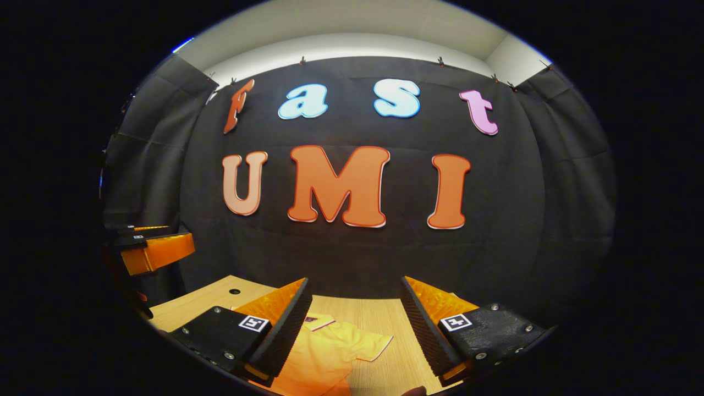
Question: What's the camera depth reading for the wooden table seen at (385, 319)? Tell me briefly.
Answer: The z-distance from the camera to the wooden table seen at (385, 319) is 47.3 centimetres.

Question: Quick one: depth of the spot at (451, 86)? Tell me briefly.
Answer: The distance from the camera to the spot at (451, 86) is 54.1 centimetres.

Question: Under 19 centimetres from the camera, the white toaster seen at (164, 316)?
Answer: I can't find the white toaster in this picture.

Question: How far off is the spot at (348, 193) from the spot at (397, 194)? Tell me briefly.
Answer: Taking depth into account, the spot at (397, 194) and the spot at (348, 193) are 16.5 centimetres apart.

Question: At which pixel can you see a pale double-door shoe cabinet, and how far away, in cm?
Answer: This photo doesn't show any pale double-door shoe cabinet.

